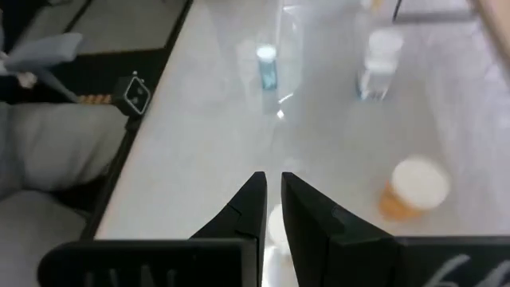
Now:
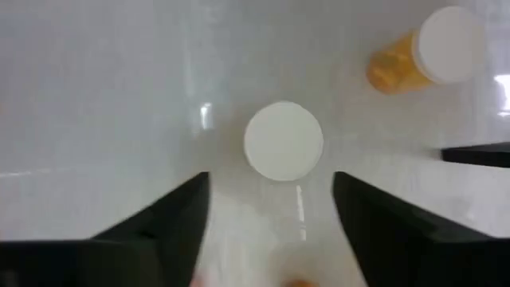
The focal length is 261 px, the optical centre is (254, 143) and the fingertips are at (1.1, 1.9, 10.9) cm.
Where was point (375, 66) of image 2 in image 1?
[385, 197]
